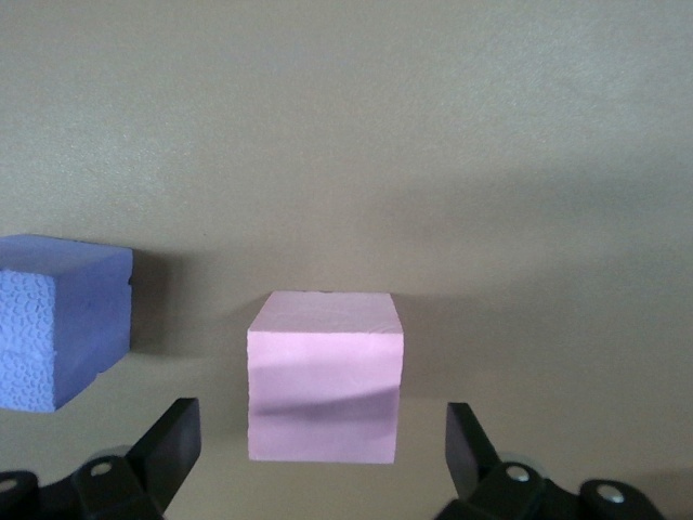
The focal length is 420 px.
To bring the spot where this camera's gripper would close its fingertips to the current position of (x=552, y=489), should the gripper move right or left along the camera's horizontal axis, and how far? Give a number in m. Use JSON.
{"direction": "right", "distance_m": 0.062}

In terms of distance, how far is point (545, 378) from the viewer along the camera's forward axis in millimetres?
234

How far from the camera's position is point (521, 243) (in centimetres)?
21.8

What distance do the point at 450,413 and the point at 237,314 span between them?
0.417 feet

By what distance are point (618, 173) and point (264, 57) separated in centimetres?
18.5

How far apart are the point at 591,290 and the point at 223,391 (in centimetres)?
20.9

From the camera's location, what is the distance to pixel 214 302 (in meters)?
0.22

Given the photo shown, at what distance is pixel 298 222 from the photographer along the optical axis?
0.21 metres

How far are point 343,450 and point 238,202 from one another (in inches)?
5.02

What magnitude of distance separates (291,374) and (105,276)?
0.337ft

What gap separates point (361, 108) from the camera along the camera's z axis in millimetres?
204

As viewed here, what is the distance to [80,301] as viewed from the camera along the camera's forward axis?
17.8 cm

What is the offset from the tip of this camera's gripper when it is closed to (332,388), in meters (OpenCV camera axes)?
(0.003, -0.012, 0.005)

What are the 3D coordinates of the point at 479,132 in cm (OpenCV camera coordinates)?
(6.4, -6.5, 20.7)

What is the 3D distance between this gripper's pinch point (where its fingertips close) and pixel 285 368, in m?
0.03

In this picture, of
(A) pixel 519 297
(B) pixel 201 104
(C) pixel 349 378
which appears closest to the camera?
(C) pixel 349 378

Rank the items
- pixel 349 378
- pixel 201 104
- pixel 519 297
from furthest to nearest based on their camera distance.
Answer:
pixel 519 297, pixel 201 104, pixel 349 378

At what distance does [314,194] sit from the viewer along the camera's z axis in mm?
212

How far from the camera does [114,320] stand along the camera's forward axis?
0.21 meters

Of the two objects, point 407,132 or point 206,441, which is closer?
point 407,132

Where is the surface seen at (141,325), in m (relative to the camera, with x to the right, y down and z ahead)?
(-0.113, 0.033, 0.226)

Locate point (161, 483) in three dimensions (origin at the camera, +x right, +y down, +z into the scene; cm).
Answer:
(-5.5, 6.4, 12.1)

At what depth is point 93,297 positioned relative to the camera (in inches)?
7.37

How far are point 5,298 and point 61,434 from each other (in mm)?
120

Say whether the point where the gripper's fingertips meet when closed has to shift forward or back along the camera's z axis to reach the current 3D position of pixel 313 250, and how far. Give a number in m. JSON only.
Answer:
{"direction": "forward", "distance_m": 0.054}

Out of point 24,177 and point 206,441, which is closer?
point 24,177

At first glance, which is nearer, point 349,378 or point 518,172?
point 349,378
